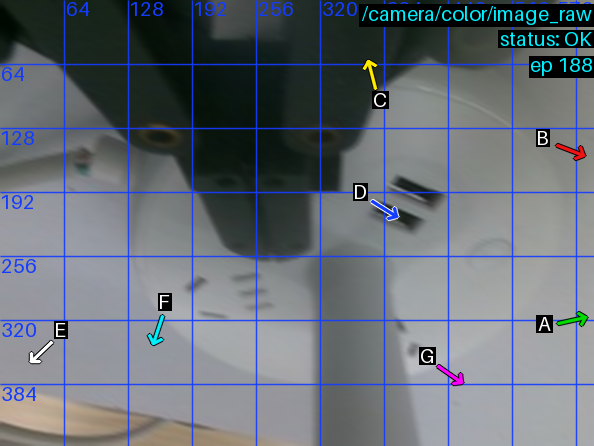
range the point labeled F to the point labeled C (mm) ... 176
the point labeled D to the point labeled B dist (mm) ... 67
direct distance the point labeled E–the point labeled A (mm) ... 231
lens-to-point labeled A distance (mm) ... 195
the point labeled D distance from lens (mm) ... 121
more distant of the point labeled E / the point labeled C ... point labeled E
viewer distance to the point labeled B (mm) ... 145
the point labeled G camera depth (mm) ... 225
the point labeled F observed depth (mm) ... 206
